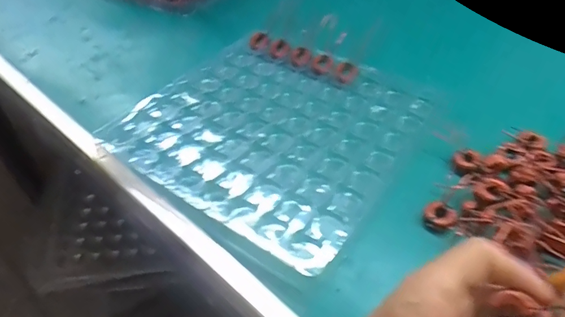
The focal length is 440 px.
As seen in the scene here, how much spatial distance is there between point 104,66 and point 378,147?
0.395m

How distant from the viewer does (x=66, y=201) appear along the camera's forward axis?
1.047 m

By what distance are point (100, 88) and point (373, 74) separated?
34.5 centimetres

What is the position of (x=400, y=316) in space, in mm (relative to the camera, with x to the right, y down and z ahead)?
(61, 83, 230)

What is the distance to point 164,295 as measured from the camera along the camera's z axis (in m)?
0.989

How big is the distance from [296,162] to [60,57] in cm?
40.1

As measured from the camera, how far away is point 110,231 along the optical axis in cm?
83.6

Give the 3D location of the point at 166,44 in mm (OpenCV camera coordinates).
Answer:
(-177, -175, 677)

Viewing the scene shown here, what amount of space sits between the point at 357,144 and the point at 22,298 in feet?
3.366

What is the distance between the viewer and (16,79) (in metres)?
0.736

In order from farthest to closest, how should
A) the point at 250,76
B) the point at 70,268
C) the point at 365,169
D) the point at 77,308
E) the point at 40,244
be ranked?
the point at 77,308
the point at 40,244
the point at 70,268
the point at 250,76
the point at 365,169

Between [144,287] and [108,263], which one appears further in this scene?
[144,287]

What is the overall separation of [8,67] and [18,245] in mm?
631

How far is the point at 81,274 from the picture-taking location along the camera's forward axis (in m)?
0.810

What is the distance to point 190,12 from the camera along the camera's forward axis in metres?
0.712

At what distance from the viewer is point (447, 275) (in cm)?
23.5

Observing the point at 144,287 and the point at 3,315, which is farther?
the point at 3,315

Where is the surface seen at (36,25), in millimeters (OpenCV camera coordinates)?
(-401, -218, 719)

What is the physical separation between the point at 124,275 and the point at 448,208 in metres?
0.739

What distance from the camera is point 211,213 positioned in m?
0.388

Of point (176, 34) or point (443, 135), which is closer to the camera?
point (443, 135)

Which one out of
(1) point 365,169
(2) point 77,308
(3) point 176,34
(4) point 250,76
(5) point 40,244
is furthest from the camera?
(2) point 77,308

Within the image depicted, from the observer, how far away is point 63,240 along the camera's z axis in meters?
0.832
